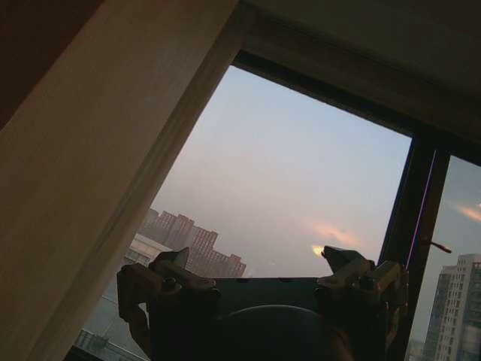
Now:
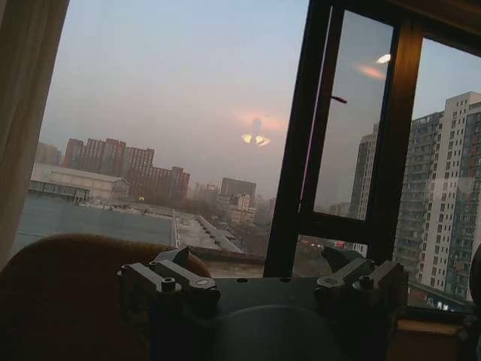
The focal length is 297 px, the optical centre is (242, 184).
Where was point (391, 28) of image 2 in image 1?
out of view
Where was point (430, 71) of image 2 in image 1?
out of view
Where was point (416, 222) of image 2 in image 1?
out of view
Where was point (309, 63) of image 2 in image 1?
[408, 201]
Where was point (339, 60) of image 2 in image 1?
[442, 203]
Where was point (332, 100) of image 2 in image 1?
[432, 246]
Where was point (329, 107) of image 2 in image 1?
[428, 253]
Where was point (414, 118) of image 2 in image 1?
out of view
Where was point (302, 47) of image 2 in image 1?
[402, 183]
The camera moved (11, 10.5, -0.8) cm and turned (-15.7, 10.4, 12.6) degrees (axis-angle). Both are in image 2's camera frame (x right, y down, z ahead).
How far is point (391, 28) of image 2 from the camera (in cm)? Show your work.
Match in image 1: out of view, so can't triangulate
Depth by eye ≈ 116.5 cm
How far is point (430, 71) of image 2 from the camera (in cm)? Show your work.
Match in image 1: out of view, so can't triangulate
Depth by eye ≈ 118.2 cm
